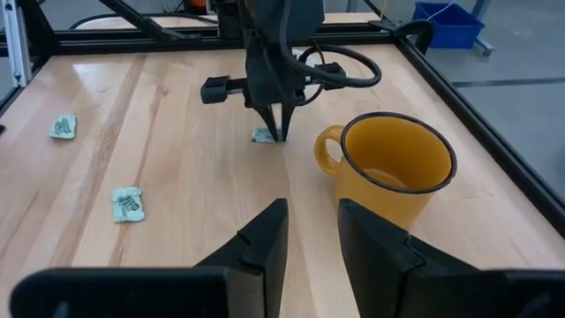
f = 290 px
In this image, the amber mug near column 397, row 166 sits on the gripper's right.
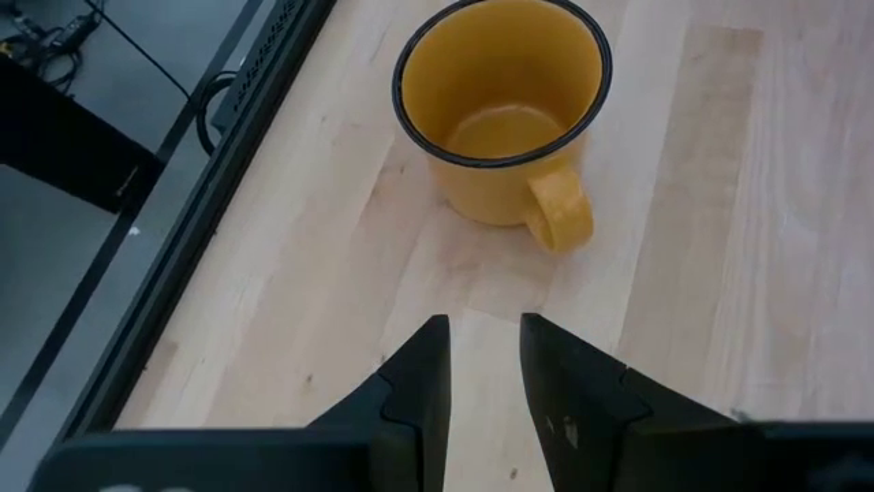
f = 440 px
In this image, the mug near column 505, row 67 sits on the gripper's right.
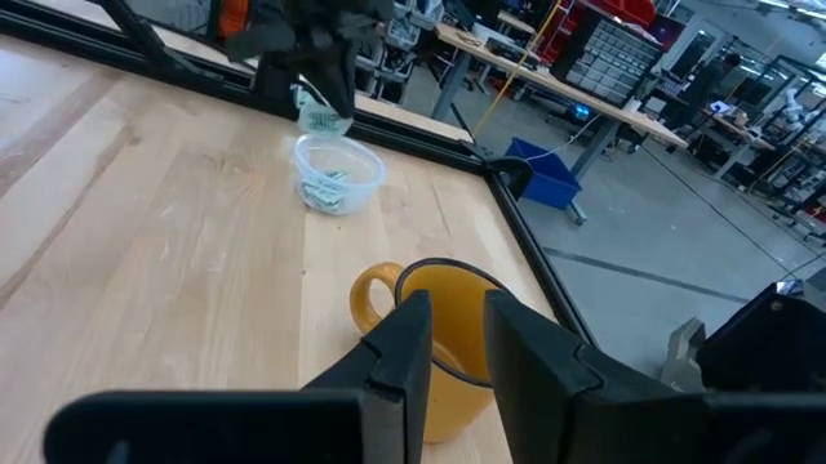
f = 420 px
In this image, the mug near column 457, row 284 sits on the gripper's right.
